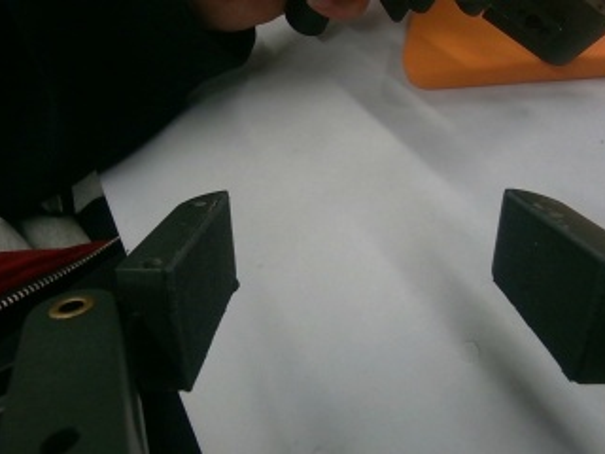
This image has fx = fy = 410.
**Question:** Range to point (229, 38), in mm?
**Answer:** 239

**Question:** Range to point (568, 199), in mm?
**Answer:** 136

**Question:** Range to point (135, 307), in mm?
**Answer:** 73

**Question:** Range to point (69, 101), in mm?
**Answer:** 226

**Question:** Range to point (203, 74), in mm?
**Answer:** 245

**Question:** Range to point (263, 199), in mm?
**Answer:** 202

